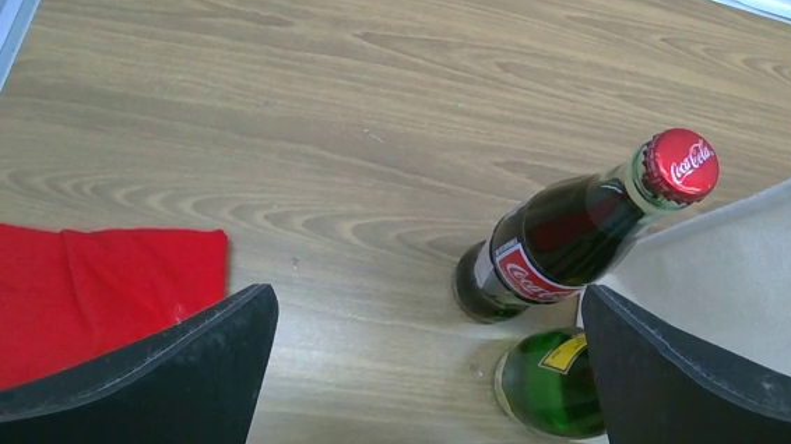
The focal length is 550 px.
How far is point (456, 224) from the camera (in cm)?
42.6
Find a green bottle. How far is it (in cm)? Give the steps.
Location: (545, 383)
Opposite edges: (534, 336), (555, 436)
Span in the image = √((555 − 534)² + (436 − 336)²) = 102 px
Actual span ≈ 5.8 cm
Distance from the camera = focal length × actual span / span in the image = 550 × 5.8 / 102 = 31.3 cm
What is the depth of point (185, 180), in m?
0.388
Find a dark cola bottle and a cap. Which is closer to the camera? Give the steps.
Dark cola bottle: at (551, 246), depth ≈ 25.9 cm
Cap: at (681, 165), depth ≈ 18.9 cm
Comparison: 18.9 < 25.9
Answer: cap
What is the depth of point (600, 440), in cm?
40.4
